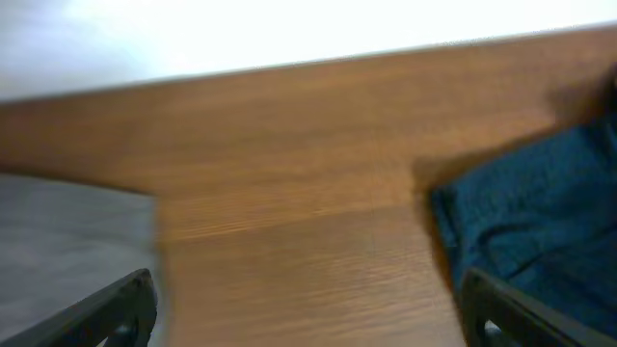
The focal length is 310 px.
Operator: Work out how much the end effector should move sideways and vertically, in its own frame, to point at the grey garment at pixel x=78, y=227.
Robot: Left: 18.7 centimeters, down: 7.8 centimeters
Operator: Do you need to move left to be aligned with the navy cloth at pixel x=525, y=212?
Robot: No
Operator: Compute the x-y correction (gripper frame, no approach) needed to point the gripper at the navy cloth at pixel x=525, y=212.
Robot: Right: 19.9 centimeters, down: 8.5 centimeters
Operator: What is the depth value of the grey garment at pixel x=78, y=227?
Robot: Roughly 25.1 centimeters
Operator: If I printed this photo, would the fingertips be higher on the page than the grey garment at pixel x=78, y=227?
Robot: No
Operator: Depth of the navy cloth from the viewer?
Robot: Roughly 28.5 centimeters
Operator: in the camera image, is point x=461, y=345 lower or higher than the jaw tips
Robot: Lower
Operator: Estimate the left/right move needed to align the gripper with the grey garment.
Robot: Left: 18.7 centimeters
